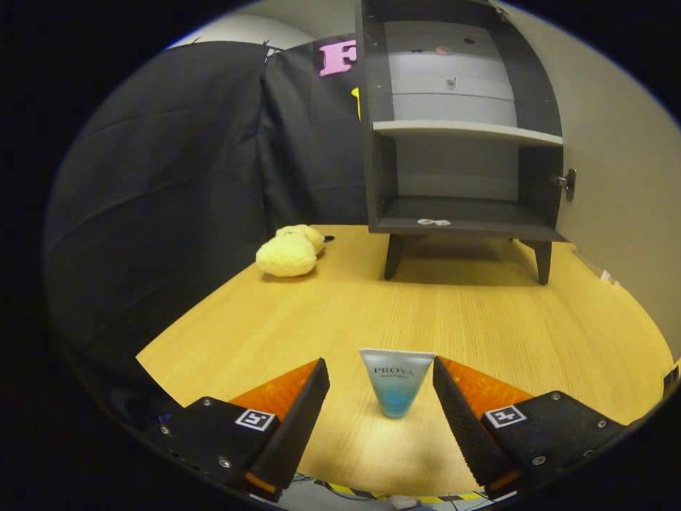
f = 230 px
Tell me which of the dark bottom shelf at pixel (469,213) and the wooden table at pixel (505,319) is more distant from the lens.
the dark bottom shelf
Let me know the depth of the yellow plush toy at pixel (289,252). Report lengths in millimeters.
roughly 491 mm
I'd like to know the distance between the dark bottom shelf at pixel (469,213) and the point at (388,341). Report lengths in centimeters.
roughly 33.2 cm
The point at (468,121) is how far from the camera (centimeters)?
roughly 44.7 cm
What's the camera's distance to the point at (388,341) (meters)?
roughly 0.298 m
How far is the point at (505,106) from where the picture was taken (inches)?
roughly 14.7 in
